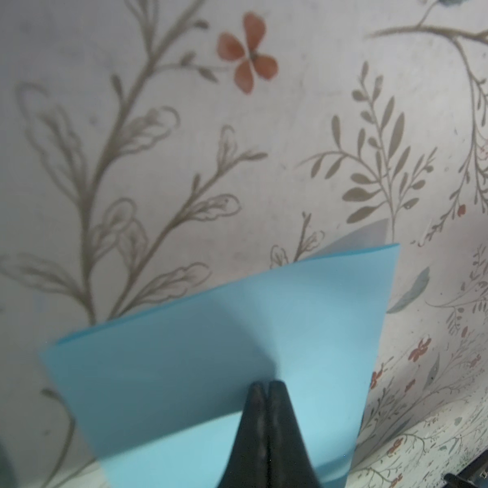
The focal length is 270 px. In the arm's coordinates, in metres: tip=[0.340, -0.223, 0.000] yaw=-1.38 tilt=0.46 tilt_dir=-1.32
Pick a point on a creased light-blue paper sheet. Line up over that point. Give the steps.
Creased light-blue paper sheet: pixel (153, 377)
Spot straight below the gripper: (262, 390)
Error right in the image ≈ -0.033 m
Error up in the image ≈ 0.026 m
Image right, in the arm's axes = (cos(yaw), sin(yaw)) = (cos(-1.38), sin(-1.38)) = (0.190, -0.982)
Image up, in the arm's axes = (-sin(yaw), cos(yaw)) = (0.982, 0.190)
Move = error right * image right + error up * image up = -0.033 * (0.190, -0.982) + 0.026 * (0.982, 0.190) = (0.019, 0.037) m
New position = tip + move = (0.340, -0.223) + (0.019, 0.037) = (0.359, -0.186) m
Length of the move = sqrt(0.019^2 + 0.037^2) = 0.042 m
Lined up to begin with (within 0.02 m)? 0.042 >= 0.02, so no
